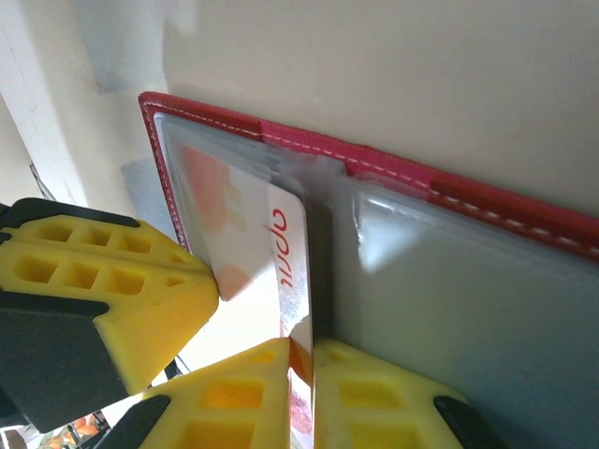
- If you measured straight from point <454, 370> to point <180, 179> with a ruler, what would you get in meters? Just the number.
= 0.091
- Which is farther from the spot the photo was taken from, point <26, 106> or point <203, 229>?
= point <26, 106>
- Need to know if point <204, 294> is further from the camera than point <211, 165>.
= Yes
